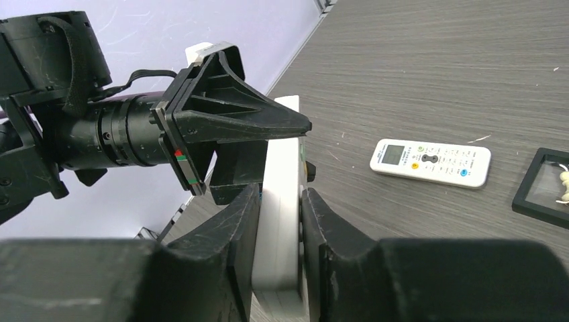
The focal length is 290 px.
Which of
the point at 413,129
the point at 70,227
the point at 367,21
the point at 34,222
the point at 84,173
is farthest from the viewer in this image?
the point at 367,21

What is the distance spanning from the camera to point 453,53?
0.443 metres

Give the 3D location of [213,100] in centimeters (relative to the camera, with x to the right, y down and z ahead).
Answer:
(-4.9, -4.1, 19.4)

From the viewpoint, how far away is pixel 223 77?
218mm

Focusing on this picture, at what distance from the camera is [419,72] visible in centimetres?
45.9

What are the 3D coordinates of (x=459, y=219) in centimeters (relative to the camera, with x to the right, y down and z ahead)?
(18.9, 6.3, 31.5)

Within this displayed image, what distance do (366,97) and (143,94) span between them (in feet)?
1.192

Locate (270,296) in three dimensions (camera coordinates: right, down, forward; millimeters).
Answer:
(-6, 51, 109)

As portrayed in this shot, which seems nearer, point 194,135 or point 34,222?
point 194,135

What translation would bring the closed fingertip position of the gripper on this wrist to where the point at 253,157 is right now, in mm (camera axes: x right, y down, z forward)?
(-21, -20, 71)

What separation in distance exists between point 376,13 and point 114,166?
591 mm

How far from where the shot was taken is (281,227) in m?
0.123

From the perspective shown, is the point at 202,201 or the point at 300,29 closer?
the point at 202,201

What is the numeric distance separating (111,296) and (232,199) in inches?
7.37

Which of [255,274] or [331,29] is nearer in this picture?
[255,274]

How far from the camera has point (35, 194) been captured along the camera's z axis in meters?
0.202

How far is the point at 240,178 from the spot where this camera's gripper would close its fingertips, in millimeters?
65

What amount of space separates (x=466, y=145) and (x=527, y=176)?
6.6cm

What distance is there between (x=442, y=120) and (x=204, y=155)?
329 mm

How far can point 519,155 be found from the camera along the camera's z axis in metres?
0.317

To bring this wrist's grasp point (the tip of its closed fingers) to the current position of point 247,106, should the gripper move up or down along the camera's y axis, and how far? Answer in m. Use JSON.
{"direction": "up", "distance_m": 0.054}

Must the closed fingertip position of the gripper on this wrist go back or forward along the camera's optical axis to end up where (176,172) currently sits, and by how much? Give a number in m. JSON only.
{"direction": "forward", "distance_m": 0.058}

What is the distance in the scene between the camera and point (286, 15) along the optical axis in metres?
0.729

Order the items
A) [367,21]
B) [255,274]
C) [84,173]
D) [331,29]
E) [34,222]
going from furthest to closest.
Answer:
[331,29], [367,21], [34,222], [84,173], [255,274]

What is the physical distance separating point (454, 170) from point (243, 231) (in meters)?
0.307

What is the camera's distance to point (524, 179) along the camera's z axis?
0.287m

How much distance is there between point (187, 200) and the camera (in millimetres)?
639
